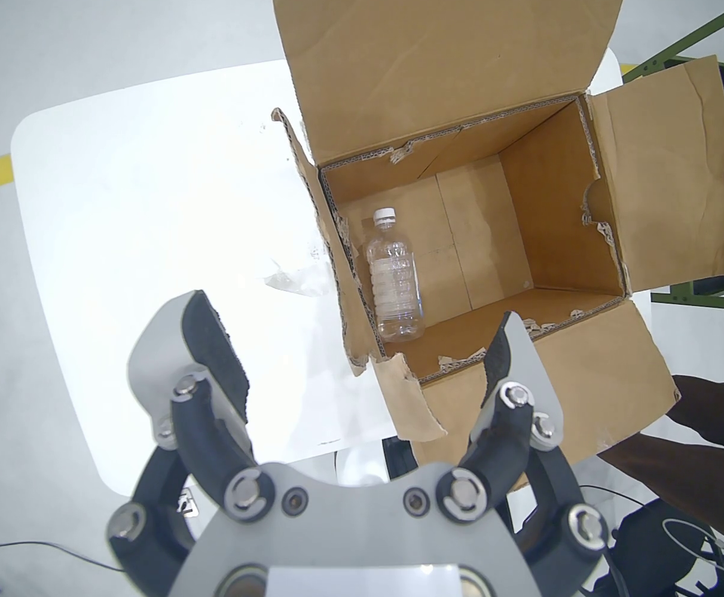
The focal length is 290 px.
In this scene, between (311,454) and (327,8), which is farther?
(311,454)

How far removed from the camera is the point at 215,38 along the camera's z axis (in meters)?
0.91

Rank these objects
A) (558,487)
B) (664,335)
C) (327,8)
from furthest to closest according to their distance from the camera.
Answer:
(664,335)
(327,8)
(558,487)

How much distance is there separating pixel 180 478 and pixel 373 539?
6.3 cm

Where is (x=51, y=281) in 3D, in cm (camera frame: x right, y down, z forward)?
(-44.7, -2.4, 37.6)

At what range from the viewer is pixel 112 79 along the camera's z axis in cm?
87.6

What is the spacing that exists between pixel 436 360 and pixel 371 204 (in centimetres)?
24.2

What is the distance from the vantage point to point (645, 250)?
0.30 m

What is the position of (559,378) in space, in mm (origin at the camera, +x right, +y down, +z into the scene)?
(204, 83, 288)

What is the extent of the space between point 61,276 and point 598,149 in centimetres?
70.8

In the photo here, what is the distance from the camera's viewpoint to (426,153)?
0.32m

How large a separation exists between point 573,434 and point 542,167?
32.8 cm

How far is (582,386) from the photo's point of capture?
28.6 cm

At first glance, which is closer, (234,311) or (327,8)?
(327,8)

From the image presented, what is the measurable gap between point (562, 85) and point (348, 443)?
534 mm

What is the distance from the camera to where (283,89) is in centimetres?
40.1

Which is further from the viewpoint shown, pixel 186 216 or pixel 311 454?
pixel 311 454

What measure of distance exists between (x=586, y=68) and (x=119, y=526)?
1.449 ft

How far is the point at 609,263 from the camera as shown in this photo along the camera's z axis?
0.33 m

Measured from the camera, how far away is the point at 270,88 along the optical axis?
0.40 metres

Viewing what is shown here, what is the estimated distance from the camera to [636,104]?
0.892 ft

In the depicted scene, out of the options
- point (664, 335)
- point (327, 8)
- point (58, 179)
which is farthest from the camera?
point (664, 335)

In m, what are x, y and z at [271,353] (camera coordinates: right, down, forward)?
(-0.137, 0.083, 0.428)
